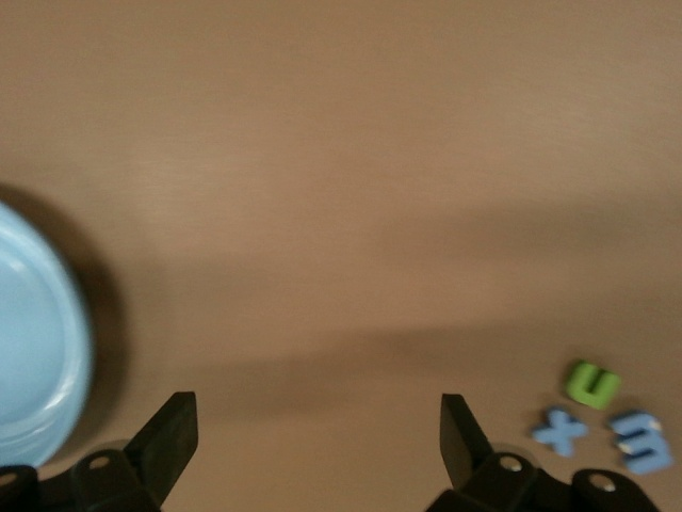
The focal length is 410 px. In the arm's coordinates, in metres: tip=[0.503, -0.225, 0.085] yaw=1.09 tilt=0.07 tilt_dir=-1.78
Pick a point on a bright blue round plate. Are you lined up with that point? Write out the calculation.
Bright blue round plate: pixel (46, 340)
Where the gripper would land: (337, 344)
Error right in the picture ≈ -0.187 m
Error up in the picture ≈ 0.004 m
Picture right, in the arm's axes = (cos(yaw), sin(yaw)) = (cos(1.09), sin(1.09)) = (0.462, 0.887)
Picture up, in the arm's axes = (-sin(yaw), cos(yaw)) = (-0.887, 0.462)
Move = error right * picture right + error up * picture up = -0.187 * (0.462, 0.887) + 0.004 * (-0.887, 0.462) = (-0.090, -0.164) m
New position = tip + move = (0.503, -0.225) + (-0.090, -0.164) = (0.413, -0.389) m
Distance to move = sqrt((-0.090)^2 + (-0.164)^2) = 0.187 m
Lined up (within 0.02 m)? 0.187 >= 0.02, so no
